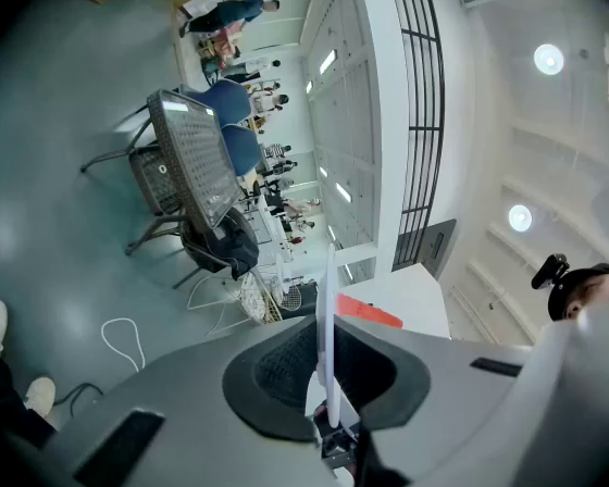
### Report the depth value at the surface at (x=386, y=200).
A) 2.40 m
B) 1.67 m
A) 2.40 m

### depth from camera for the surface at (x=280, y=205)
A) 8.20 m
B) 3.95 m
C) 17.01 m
B) 3.95 m

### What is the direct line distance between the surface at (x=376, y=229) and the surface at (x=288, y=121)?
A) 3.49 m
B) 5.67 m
B) 5.67 m

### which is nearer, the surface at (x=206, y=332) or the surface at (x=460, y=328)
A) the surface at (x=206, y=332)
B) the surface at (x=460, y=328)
A) the surface at (x=206, y=332)

